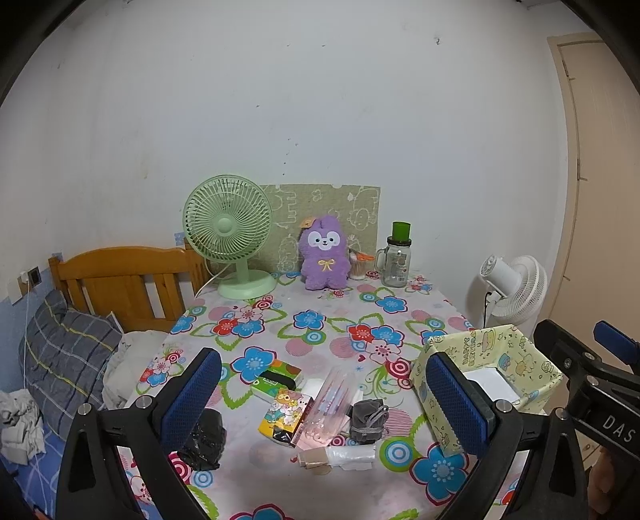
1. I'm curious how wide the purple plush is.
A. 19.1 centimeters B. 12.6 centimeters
B
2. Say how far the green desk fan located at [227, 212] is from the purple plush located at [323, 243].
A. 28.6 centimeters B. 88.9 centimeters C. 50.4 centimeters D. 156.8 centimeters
A
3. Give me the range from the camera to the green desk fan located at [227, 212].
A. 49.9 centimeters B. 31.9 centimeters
A
